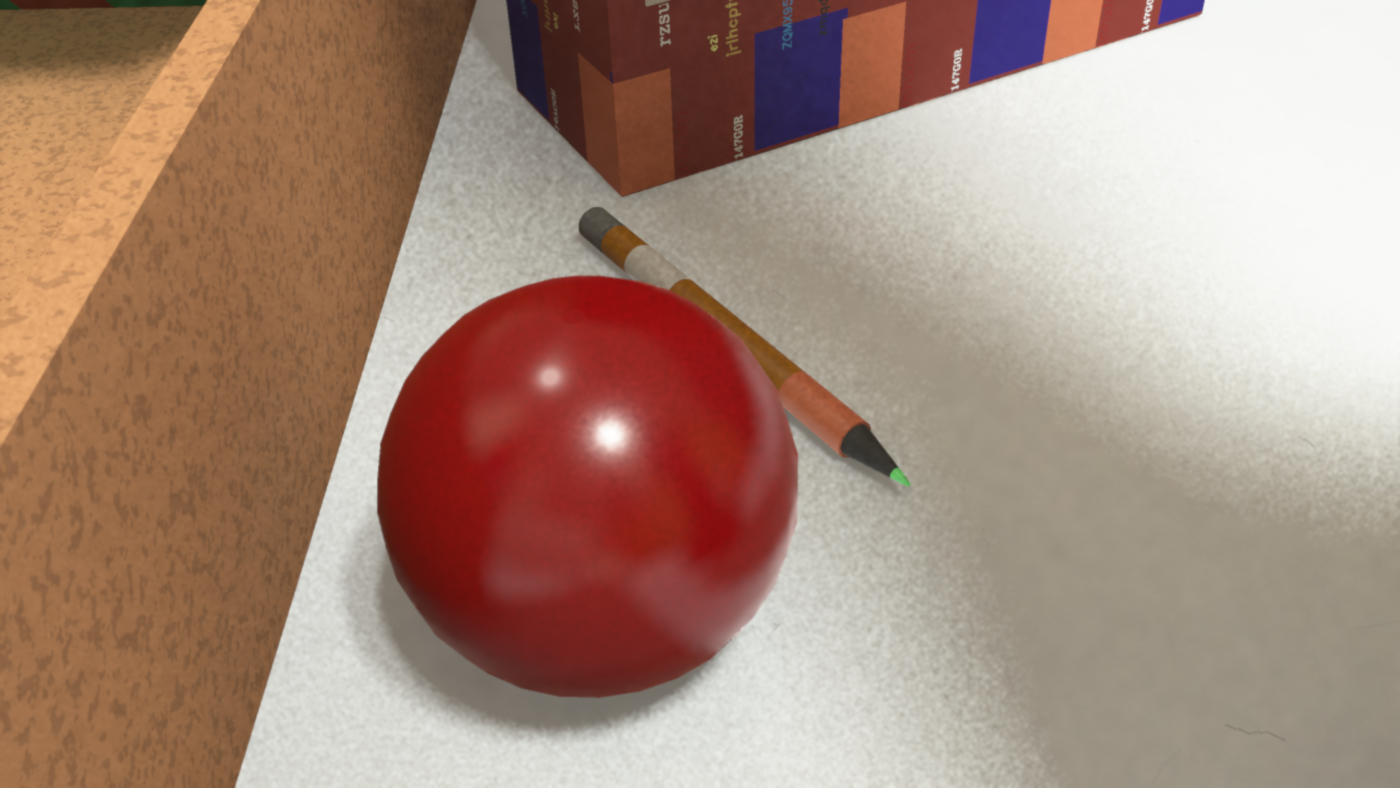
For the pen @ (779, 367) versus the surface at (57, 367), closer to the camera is the surface at (57, 367).
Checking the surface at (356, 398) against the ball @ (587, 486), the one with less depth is the ball @ (587, 486).
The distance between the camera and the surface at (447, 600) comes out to 0.172 meters.
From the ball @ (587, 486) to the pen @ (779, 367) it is 0.086 meters.
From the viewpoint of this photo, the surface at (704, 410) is 0.170 meters away.
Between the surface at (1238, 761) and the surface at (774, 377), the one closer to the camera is the surface at (1238, 761).
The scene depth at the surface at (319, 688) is 0.202 meters.
